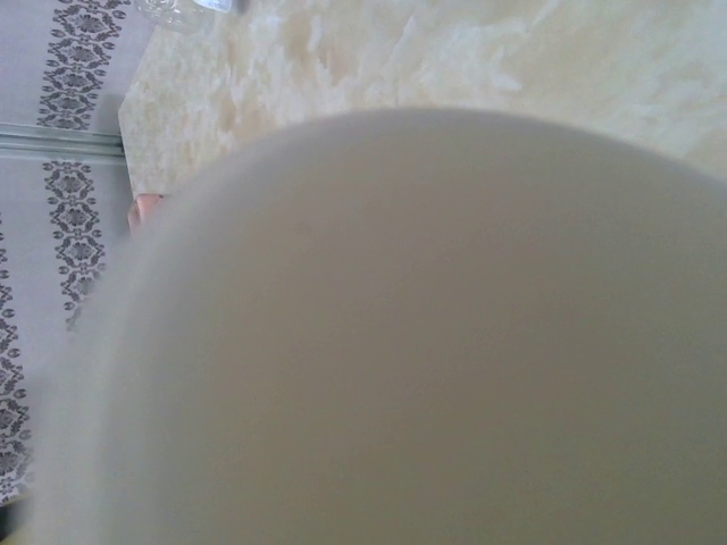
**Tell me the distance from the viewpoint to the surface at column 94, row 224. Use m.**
0.760

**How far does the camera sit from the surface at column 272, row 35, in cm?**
37.6

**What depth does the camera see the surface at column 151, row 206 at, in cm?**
52.2

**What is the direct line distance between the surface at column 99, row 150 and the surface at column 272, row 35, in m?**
0.559

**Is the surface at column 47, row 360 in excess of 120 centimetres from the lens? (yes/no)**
No

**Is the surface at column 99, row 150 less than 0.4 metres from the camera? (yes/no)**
No

